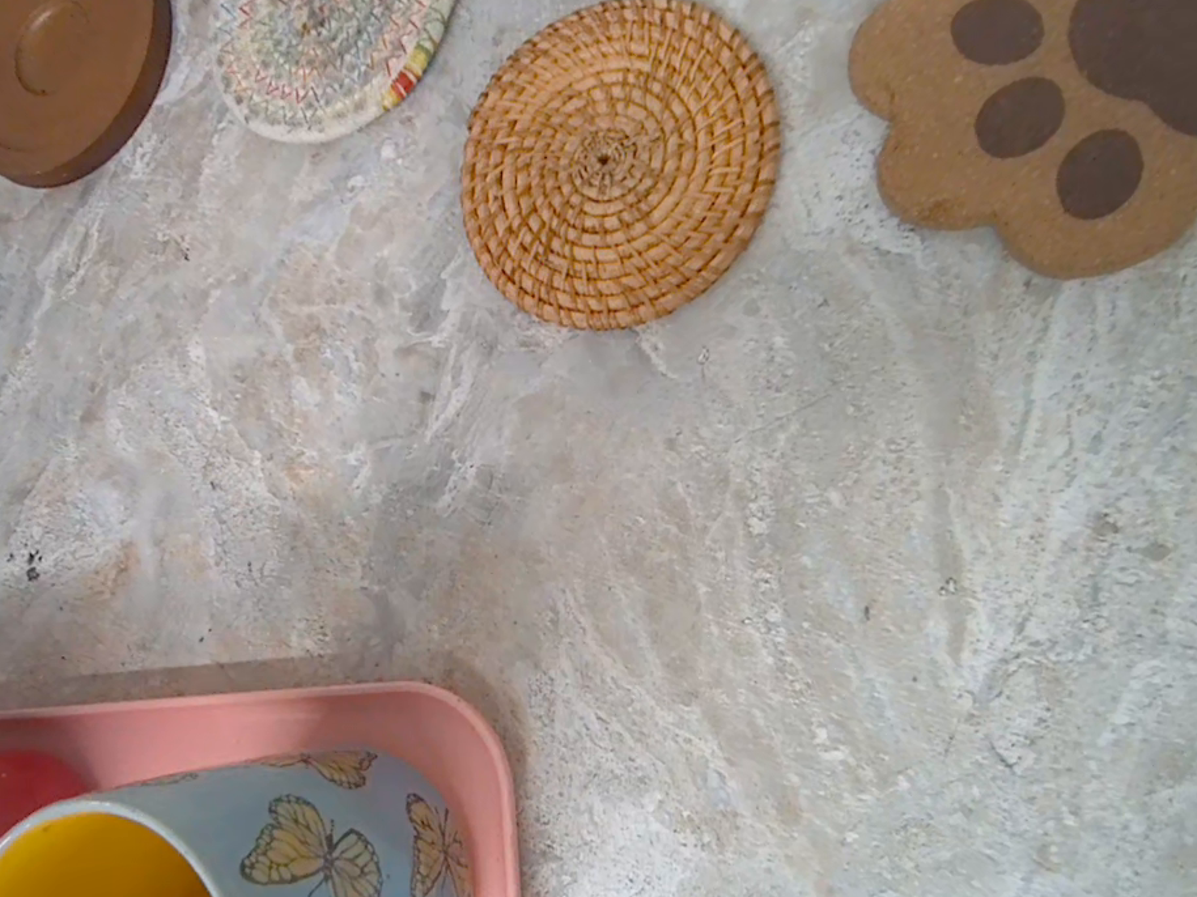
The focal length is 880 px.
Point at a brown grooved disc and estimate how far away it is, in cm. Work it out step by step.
Location: (625, 119)
Edge pixels: (465, 162), (777, 162)
Size in pixels = 777 − 465 = 312 px
Real size ≈ 10.6 cm
Distance from the camera = focal length × real size / size in pixels = 880 × 10.6 / 312 = 29.9 cm
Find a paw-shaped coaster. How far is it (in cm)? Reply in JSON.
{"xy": [1123, 49], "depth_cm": 24.5}
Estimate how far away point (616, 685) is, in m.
0.27
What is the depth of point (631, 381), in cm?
28.4
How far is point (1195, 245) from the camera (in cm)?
23.9
